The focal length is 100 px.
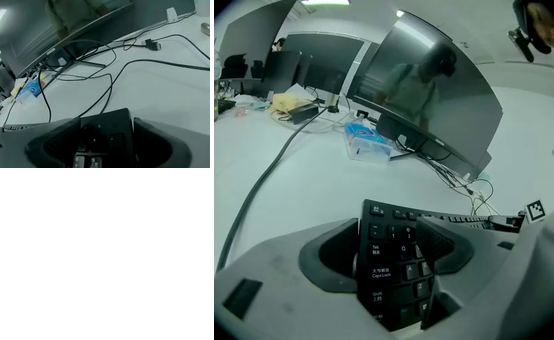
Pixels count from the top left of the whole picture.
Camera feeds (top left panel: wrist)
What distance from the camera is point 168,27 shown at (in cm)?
26.1

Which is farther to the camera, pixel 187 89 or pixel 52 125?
pixel 187 89

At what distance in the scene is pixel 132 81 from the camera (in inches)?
6.71

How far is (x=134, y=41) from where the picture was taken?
0.305 meters

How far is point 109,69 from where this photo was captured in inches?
9.41

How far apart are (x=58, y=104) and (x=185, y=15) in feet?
1.789

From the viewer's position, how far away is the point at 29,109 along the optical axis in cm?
30.3

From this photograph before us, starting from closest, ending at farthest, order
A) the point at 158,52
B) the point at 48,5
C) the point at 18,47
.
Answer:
the point at 158,52, the point at 48,5, the point at 18,47

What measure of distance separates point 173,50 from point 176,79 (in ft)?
0.283

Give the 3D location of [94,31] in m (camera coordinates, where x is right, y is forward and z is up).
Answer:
(-0.044, 0.349, 0.211)

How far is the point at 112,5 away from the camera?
206 mm

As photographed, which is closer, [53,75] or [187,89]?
[187,89]

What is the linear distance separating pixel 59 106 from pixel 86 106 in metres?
0.093

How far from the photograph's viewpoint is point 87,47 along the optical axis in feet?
1.320

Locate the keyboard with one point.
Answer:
(95, 161)

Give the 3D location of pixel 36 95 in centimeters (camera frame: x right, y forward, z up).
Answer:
(-28.6, 36.1, -5.7)

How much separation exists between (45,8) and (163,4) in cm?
41.3

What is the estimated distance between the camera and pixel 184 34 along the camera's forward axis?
0.188 metres
